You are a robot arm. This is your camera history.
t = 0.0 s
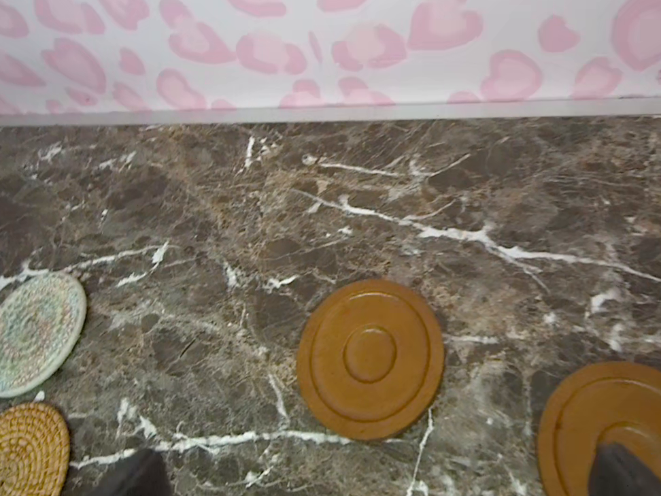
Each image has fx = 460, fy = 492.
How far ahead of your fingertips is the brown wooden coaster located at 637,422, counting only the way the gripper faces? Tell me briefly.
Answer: Something like 132 mm.
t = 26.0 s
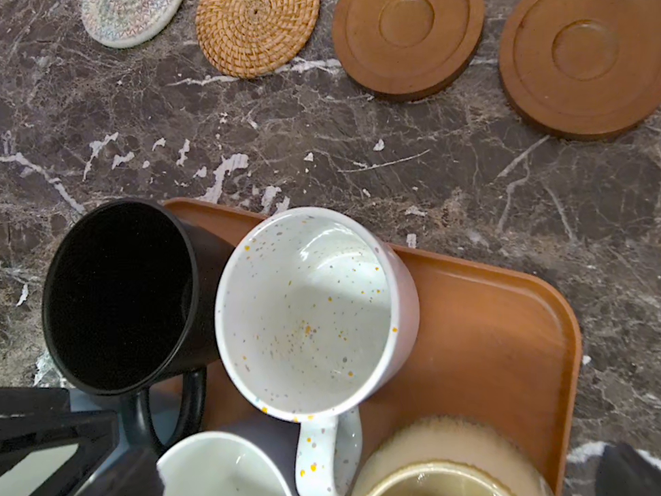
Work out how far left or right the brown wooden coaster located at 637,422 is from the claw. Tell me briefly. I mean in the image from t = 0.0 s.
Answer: Probably 163 mm to the right.
